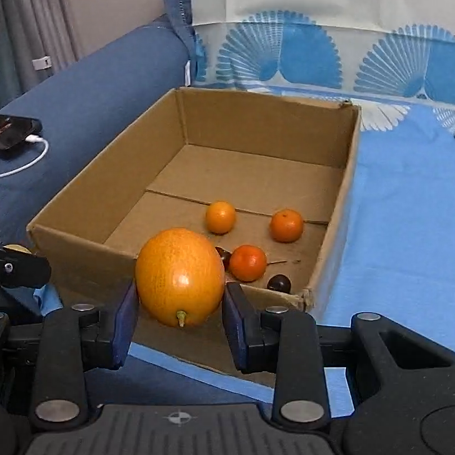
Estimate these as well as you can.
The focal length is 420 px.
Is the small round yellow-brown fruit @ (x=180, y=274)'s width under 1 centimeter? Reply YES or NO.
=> NO
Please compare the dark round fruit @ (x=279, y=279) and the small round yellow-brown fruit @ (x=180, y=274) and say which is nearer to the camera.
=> small round yellow-brown fruit
